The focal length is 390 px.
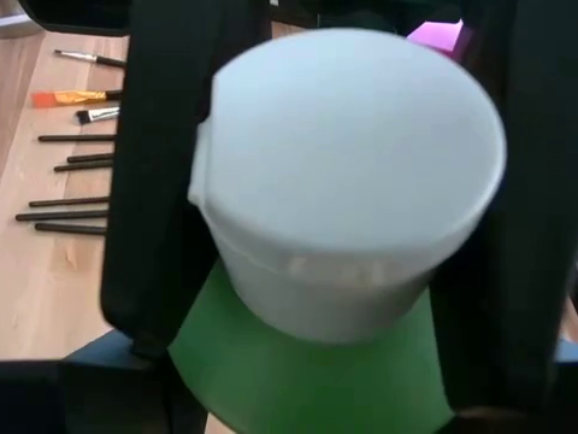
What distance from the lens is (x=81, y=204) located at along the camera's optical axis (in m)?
0.293

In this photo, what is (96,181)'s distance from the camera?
30.7cm

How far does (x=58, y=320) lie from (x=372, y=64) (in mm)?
279

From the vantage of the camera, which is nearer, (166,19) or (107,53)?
(166,19)

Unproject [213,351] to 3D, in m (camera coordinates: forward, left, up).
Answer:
(0.060, 0.012, -0.021)

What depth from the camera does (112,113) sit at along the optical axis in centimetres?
33.7

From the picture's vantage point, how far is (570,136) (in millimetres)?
35

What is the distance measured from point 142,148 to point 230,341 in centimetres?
3.3

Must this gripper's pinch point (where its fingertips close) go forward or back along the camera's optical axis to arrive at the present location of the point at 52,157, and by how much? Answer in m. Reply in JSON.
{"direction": "forward", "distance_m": 0.193}

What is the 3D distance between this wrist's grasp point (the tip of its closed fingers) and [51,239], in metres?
0.242

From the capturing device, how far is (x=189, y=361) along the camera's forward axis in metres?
0.061

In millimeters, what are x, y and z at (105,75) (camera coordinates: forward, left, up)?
(356, 172, 132)

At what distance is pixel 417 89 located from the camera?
0.038m

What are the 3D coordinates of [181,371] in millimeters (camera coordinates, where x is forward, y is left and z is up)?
(63, 18, -25)

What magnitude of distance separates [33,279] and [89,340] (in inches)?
2.28

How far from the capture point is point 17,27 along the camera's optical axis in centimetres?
33.8

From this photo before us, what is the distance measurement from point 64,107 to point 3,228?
119mm

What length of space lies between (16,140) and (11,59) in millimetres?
89

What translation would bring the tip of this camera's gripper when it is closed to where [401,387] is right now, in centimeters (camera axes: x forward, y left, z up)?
(-5.3, -1.0, -0.7)

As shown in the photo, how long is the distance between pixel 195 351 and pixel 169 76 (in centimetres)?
4.1

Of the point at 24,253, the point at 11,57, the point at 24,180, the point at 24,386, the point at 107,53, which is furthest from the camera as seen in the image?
the point at 107,53

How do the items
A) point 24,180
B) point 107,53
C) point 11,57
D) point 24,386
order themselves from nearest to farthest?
point 24,386 < point 24,180 < point 11,57 < point 107,53

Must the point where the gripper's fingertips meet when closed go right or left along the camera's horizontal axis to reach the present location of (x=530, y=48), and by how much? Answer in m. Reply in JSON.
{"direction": "right", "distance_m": 0.016}

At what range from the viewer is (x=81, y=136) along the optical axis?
31.7cm

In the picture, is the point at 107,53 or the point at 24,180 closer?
the point at 24,180

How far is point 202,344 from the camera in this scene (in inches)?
2.37

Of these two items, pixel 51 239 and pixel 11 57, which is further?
pixel 11 57
